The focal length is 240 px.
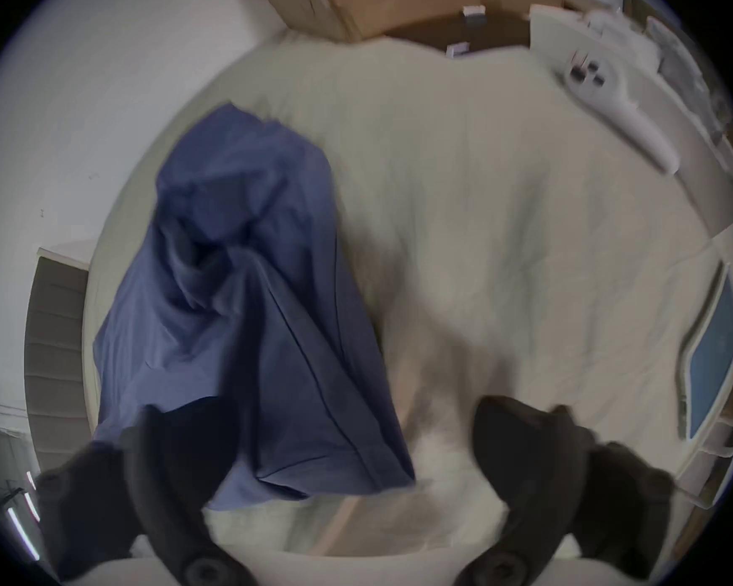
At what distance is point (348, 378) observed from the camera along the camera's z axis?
0.343ft

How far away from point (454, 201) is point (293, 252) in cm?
9.2

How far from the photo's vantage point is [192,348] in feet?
0.433

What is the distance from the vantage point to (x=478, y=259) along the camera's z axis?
0.341 ft

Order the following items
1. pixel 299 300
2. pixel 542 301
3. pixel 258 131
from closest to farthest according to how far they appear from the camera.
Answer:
pixel 542 301
pixel 299 300
pixel 258 131

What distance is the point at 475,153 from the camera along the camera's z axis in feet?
0.377

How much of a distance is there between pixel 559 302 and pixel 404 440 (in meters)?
0.096

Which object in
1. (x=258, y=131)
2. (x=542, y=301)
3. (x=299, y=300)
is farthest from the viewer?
(x=258, y=131)

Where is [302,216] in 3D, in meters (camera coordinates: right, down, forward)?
(-0.037, -0.045, 0.133)

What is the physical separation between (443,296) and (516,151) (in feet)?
0.331

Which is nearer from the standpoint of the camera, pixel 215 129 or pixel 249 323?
pixel 249 323

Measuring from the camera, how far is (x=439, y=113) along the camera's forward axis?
12.8 cm

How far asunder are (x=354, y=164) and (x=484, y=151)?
0.264ft

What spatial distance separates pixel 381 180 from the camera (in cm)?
12.9

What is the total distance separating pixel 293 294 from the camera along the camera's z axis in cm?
12.0

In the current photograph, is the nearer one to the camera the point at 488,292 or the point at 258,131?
the point at 488,292

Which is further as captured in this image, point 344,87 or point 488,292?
point 344,87

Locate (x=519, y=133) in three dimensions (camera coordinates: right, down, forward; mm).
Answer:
(99, -100, 108)

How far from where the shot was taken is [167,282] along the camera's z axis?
5.13 inches

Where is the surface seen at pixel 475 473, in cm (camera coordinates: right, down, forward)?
(5.2, 8.3, 8.3)

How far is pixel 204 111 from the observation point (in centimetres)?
28.1
